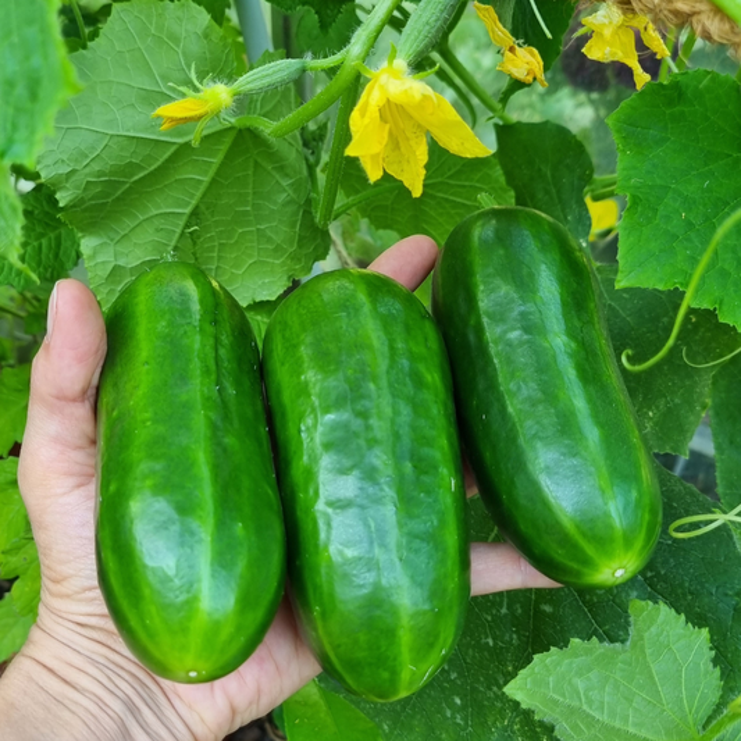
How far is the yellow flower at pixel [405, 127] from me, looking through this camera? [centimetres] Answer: 35.1 centimetres
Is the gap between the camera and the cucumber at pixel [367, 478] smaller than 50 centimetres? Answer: yes
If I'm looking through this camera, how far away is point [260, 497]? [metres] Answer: 0.342 metres
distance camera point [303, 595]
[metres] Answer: 0.344 metres
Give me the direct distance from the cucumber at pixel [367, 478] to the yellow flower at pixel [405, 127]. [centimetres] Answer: 10.9 centimetres
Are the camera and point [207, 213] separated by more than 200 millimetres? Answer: yes
